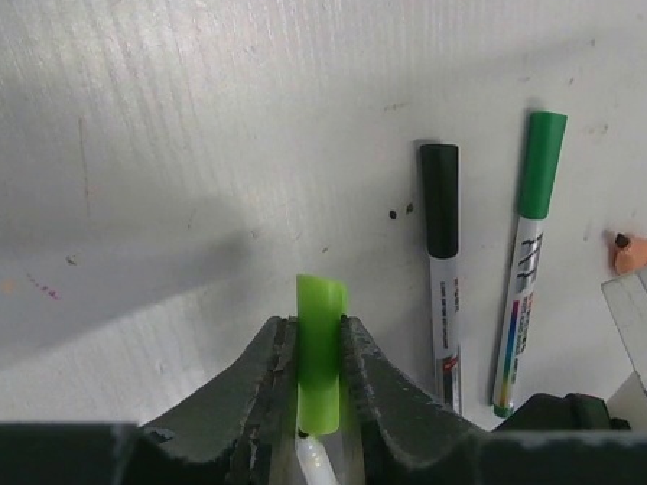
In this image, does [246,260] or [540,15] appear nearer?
[246,260]

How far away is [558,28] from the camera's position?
20.7 cm

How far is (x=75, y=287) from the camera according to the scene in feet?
0.48

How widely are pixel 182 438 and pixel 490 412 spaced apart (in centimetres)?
22.8

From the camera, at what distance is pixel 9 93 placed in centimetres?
12.4

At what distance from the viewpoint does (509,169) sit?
0.22 meters

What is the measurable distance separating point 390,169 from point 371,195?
11 mm

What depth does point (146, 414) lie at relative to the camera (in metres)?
0.17

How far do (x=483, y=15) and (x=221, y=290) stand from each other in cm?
12.3

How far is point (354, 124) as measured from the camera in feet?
0.57

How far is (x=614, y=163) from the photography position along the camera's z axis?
254 mm

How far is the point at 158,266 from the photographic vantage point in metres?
0.15

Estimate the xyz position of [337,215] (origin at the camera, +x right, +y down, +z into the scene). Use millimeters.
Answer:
(4, -8, 182)

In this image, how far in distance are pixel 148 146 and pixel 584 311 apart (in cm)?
23.1

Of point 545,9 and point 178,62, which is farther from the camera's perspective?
point 545,9

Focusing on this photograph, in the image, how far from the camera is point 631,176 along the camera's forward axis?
26.5cm

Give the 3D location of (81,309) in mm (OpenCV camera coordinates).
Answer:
(-64, 18, 148)

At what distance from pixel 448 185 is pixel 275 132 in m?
0.06

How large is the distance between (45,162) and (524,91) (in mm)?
163

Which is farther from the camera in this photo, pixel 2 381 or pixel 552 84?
pixel 552 84

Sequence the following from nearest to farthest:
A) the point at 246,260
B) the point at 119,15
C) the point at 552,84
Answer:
the point at 119,15
the point at 246,260
the point at 552,84

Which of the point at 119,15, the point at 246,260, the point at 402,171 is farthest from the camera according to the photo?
the point at 402,171

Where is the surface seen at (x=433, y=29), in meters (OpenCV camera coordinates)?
(0.034, -0.066, 0.178)
